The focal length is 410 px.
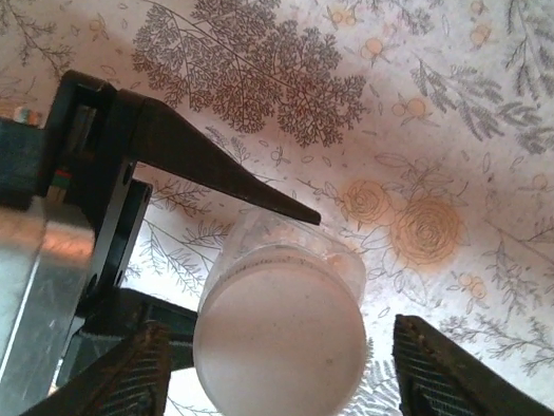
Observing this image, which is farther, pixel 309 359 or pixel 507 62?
pixel 507 62

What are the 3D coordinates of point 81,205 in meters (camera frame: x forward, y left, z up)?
(0.131, 0.063, 0.001)

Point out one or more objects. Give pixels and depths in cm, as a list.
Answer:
- white cap (281,340): 9.0 cm

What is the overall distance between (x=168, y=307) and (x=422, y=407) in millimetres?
127

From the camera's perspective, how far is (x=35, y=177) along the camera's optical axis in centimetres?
7.9

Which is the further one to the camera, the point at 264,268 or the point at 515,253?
the point at 515,253

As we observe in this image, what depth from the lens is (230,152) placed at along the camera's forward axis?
0.259m

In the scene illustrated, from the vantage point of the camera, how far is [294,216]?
16.0cm

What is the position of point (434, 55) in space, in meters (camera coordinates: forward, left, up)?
(0.258, -0.100, 0.097)

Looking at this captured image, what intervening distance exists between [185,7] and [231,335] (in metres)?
0.241

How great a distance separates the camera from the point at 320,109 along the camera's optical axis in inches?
10.18

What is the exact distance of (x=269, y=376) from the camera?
8.9 cm

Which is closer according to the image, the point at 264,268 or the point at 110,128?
the point at 264,268

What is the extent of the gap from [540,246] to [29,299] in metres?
0.272

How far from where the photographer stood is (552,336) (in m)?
0.248

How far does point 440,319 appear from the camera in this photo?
0.251 m

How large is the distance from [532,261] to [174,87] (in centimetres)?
24.8

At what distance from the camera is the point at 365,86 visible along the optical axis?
0.259m
